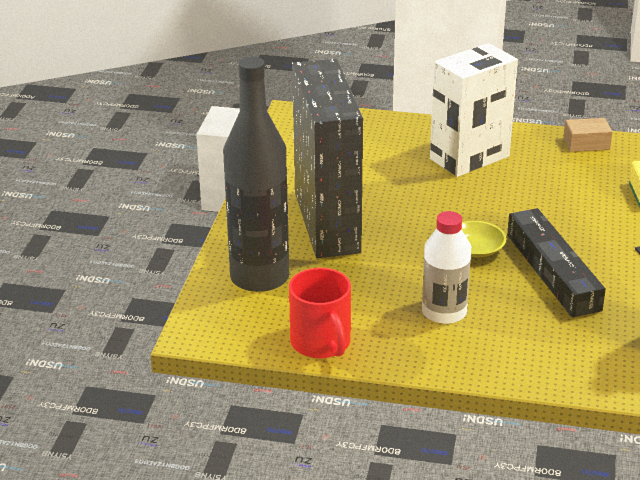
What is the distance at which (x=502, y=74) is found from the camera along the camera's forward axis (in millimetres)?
1859

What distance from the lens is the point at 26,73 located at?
4107mm

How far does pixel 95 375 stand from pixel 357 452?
0.628 metres

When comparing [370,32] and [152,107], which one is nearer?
[152,107]

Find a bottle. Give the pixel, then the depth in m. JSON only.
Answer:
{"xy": [446, 270], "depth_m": 1.584}

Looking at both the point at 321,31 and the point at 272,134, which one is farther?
the point at 321,31

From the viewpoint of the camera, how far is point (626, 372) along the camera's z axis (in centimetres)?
155.1

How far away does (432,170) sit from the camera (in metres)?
1.921

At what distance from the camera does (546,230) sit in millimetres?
1729

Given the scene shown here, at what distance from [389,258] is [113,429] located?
126.8cm

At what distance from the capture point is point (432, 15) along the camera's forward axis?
306.6 cm

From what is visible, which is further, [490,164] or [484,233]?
[490,164]

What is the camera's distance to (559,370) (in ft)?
5.101

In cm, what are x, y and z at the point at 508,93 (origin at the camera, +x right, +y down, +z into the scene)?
(26.5, -20.6, 188.5)

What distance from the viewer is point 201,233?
343.8cm

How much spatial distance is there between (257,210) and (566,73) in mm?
2714

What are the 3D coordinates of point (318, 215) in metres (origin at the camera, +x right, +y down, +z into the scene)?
(-0.002, -0.031, 1.705)

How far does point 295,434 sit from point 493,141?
43.17 inches
